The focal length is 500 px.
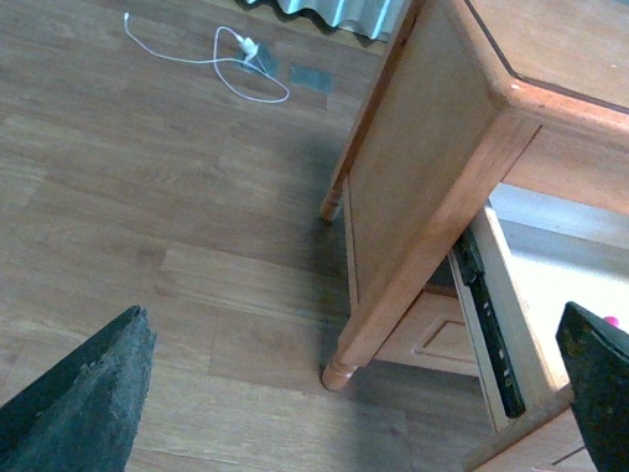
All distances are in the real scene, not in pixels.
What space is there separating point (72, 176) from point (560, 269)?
2.549 ft

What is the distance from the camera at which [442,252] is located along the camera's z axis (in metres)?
0.485

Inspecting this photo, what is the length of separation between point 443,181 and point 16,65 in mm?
996

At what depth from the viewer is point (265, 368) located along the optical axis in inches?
27.89

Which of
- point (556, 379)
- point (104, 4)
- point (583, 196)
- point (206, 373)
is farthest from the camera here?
point (104, 4)

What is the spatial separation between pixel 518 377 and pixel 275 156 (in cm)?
79.6

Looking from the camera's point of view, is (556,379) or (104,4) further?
(104,4)

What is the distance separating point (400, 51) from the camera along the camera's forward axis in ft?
2.232

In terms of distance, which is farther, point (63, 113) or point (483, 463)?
point (63, 113)

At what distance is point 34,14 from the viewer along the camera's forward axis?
1174 millimetres

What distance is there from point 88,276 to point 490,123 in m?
0.605

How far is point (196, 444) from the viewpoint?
605 millimetres

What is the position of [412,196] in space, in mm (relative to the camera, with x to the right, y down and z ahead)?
(103, -42, 522)

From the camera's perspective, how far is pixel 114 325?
0.088 metres

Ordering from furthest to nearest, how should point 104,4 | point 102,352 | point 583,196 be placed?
point 104,4, point 583,196, point 102,352

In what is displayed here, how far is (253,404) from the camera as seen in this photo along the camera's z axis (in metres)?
0.665

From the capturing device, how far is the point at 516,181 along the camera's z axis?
1.375 feet

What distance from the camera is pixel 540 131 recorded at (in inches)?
15.09

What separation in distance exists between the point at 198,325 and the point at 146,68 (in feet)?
2.372

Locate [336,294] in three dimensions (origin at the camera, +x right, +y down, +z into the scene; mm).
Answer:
(37, 100, 851)

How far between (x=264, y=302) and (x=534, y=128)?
517mm

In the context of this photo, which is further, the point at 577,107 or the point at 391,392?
the point at 391,392

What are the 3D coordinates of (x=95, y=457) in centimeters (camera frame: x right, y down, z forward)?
(-3.6, 3.6, 8.0)
